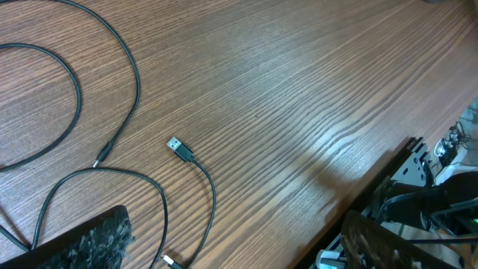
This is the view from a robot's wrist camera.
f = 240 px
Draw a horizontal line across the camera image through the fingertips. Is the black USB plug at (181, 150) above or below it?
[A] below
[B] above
[B]
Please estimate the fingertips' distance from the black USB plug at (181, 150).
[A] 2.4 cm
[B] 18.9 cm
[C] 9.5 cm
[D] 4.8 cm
[B]
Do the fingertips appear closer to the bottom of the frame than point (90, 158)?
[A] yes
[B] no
[A]
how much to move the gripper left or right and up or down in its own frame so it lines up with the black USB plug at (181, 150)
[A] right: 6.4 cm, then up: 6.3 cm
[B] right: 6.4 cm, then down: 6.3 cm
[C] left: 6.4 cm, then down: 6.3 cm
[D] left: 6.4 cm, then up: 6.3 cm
[C]
